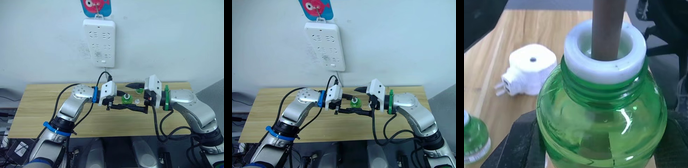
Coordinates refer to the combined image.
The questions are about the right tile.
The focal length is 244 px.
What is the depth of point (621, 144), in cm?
7.0
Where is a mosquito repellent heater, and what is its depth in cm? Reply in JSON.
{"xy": [528, 70], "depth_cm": 29.1}
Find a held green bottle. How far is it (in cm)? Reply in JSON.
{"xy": [601, 128], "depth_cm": 6.8}
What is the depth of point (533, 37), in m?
0.405
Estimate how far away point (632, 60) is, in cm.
5.8
